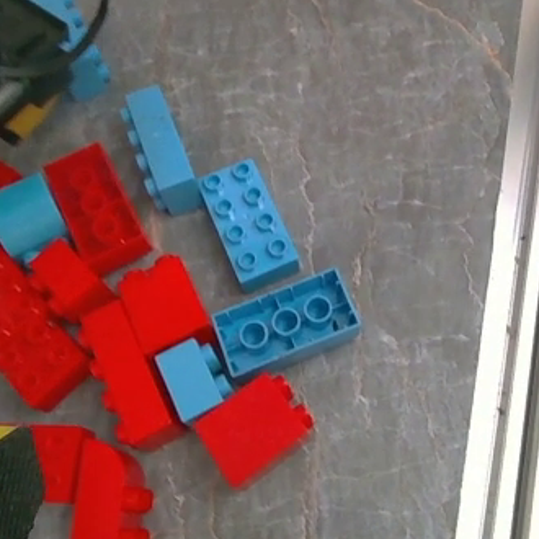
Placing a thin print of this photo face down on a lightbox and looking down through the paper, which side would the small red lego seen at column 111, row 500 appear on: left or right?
right
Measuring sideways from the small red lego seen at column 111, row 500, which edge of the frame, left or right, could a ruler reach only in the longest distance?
right
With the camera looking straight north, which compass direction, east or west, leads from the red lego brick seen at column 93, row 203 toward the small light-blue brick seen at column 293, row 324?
east
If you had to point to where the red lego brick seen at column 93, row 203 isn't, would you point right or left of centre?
right
